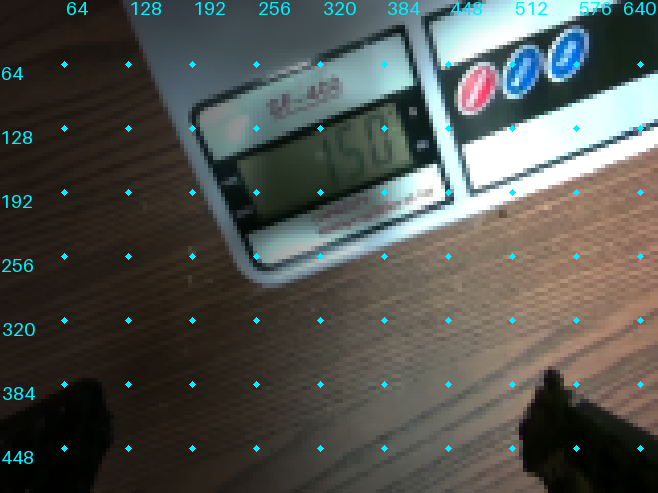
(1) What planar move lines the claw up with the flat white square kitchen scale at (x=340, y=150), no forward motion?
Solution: right 0.4 cm and up 3.8 cm
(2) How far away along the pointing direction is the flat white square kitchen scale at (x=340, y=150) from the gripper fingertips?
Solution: ~6.6 cm
